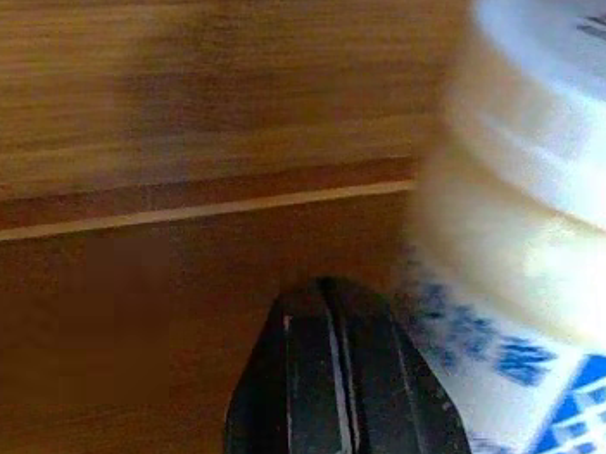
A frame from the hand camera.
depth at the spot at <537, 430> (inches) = 3.5
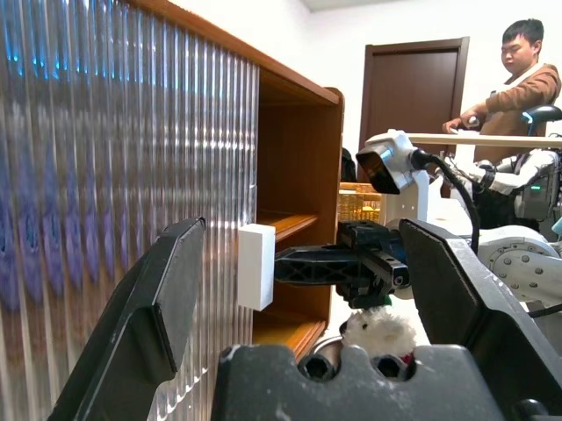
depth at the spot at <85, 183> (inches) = 6.6
